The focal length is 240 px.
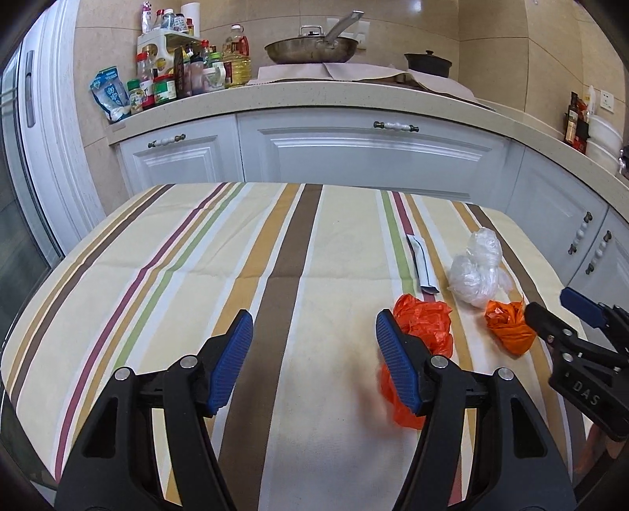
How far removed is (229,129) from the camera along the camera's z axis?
0.508 m

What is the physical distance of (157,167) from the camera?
1.786 ft

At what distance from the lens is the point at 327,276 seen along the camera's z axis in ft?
0.757

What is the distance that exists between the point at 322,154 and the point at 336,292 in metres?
0.452

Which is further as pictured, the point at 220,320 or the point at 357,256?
the point at 357,256

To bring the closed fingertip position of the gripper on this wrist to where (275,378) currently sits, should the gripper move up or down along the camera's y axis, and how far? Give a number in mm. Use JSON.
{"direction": "down", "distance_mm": 52}

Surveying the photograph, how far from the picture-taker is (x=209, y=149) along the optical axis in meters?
0.536

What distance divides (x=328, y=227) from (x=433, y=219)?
15.2 centimetres

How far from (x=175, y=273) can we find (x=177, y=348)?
96mm

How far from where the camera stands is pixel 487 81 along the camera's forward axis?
24.16 inches

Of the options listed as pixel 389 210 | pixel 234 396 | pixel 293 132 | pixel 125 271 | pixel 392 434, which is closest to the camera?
pixel 392 434

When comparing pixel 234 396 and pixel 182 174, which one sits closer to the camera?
pixel 234 396

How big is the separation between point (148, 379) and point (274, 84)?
56.7cm

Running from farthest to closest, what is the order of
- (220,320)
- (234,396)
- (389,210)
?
(389,210) > (220,320) > (234,396)

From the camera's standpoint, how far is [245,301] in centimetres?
20.6

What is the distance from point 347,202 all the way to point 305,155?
0.289 meters

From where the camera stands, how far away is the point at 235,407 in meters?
0.133

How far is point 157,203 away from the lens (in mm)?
373

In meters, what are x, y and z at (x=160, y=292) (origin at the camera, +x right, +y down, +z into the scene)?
(-0.160, 0.039, 0.211)

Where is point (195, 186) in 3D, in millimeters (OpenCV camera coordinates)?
(-232, -130, 416)

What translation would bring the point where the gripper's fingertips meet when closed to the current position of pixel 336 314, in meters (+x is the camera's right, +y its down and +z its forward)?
(0.018, 0.015, 0.066)

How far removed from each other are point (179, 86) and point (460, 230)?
75.3 cm

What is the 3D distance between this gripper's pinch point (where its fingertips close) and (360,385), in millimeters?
66

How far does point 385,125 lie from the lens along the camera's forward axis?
502 millimetres

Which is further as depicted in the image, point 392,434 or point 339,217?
point 339,217

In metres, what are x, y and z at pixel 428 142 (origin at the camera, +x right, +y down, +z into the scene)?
(0.298, -0.297, 0.544)

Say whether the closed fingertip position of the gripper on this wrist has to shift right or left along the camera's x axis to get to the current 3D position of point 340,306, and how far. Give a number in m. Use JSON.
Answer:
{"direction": "right", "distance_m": 0.021}
